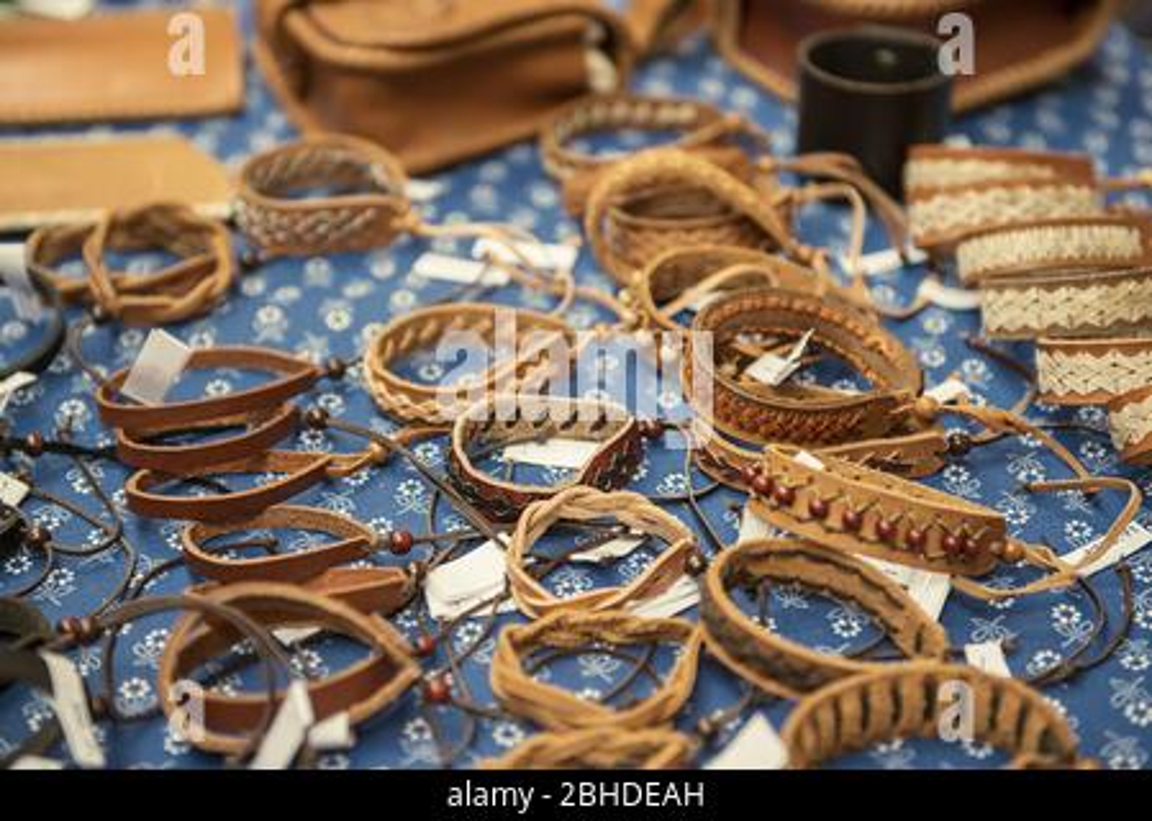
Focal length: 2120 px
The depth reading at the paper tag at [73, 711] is 19.8 inches.
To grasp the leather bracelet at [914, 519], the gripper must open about 0.8 inches.
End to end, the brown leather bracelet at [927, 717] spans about 2.6 inches.
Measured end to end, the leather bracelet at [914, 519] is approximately 3.5 inches.
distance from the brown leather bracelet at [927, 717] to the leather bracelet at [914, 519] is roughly 2.0 inches
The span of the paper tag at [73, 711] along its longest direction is 1.1 inches.
